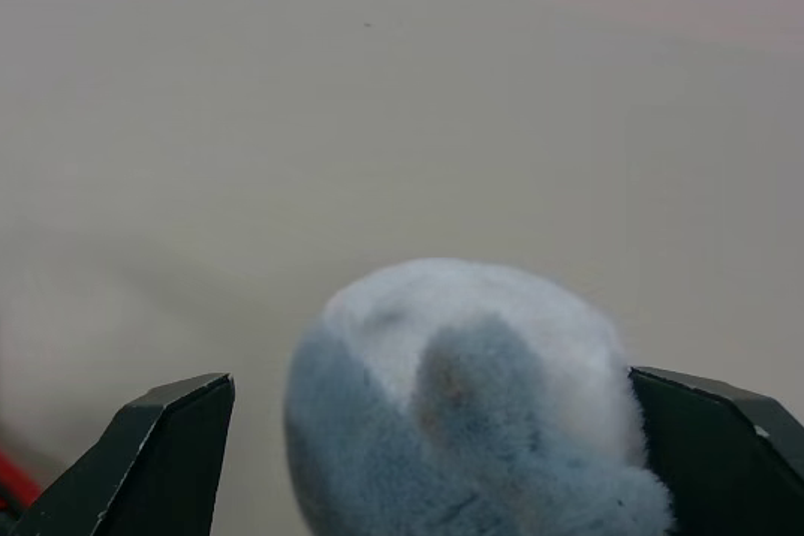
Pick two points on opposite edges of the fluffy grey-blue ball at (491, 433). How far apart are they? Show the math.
Real span ≈ 5.5 cm
Edge pixels: (295, 496), (630, 389)
Span in the image = √((630 − 295)² + (496 − 389)²) = 352 px
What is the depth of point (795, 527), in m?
0.06
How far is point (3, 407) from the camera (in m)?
0.17
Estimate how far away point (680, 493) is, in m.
0.08
